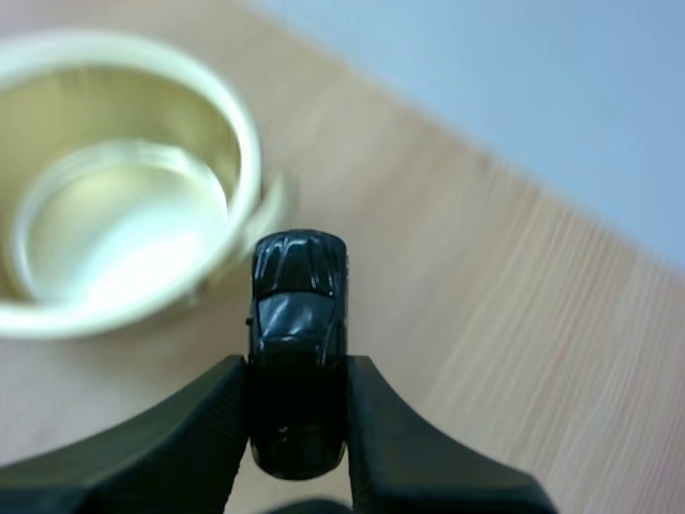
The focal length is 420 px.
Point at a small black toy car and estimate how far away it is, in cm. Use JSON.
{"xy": [298, 321], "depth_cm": 11.2}
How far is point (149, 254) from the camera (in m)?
0.24
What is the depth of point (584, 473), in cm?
22.9
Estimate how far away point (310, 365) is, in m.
0.11
